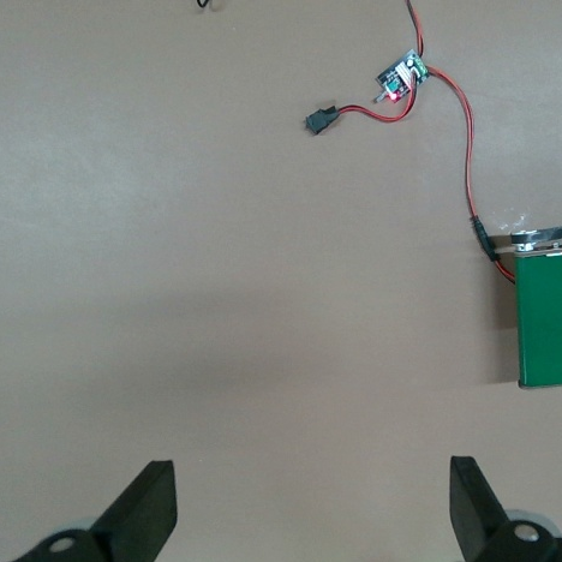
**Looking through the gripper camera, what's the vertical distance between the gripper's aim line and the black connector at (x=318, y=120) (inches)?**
Go 8.9 inches up.

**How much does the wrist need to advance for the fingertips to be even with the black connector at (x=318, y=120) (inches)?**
15.1 inches more.

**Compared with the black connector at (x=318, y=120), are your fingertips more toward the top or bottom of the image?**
The fingertips are nearer the bottom of the image than the black connector at (x=318, y=120).

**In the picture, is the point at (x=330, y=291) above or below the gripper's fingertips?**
The point at (x=330, y=291) appears above the gripper's fingertips in the picture.

